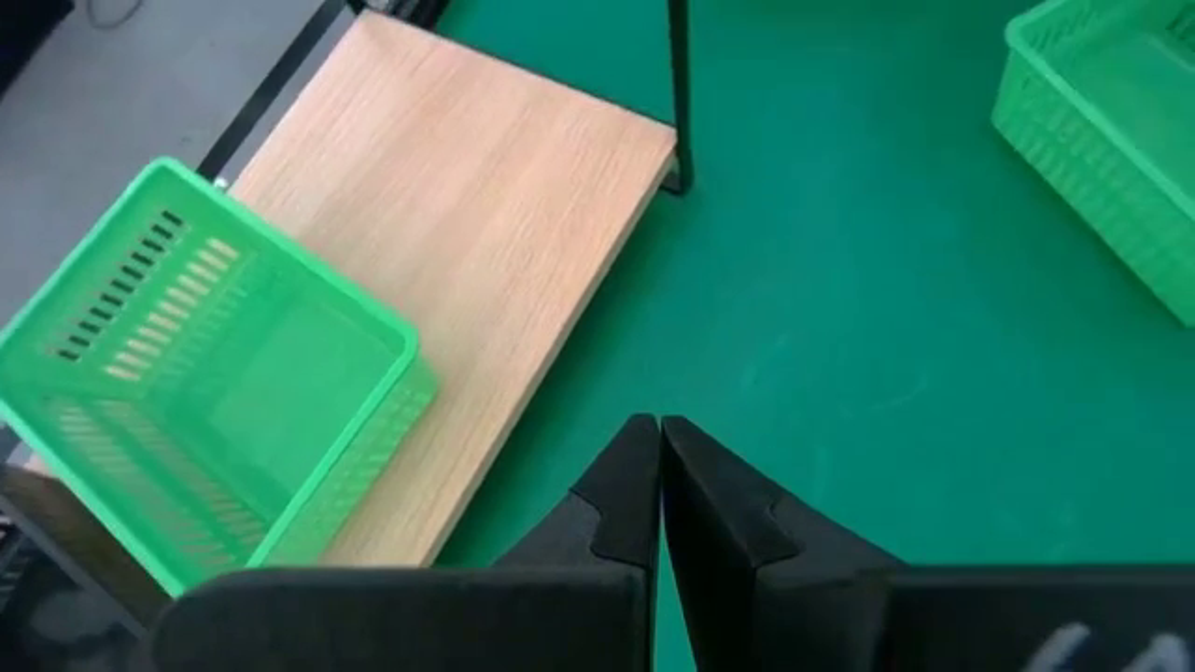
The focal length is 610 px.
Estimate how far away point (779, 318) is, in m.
0.28
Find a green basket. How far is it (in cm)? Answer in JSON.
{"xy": [217, 383], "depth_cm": 27.0}
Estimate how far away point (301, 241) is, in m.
0.28
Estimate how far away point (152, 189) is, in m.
0.24
